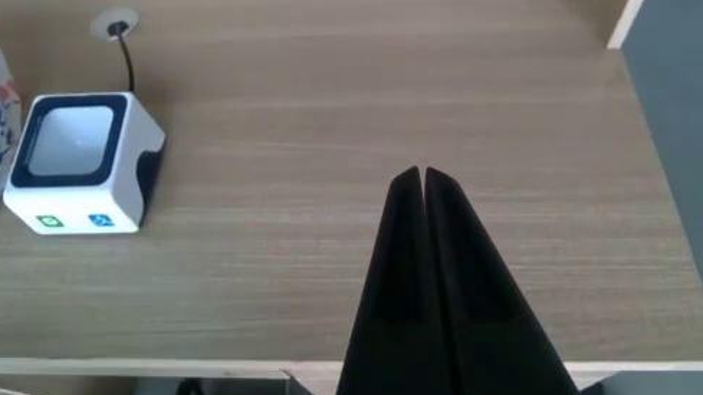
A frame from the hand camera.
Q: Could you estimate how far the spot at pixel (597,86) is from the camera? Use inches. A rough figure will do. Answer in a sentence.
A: The distance between the lens and the spot at pixel (597,86) is 19 in.
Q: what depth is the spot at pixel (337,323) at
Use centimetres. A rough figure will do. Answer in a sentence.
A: From the lens, the spot at pixel (337,323) is about 37 cm away.
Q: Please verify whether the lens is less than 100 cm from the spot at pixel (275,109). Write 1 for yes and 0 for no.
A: 1
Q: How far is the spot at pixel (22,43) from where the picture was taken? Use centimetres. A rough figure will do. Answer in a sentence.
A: Measured from the camera, the spot at pixel (22,43) is 57 cm away.
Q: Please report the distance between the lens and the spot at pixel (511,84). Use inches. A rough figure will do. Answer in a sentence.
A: From the viewpoint of this photo, the spot at pixel (511,84) is 19 in away.
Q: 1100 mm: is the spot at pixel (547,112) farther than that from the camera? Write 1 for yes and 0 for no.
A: 0
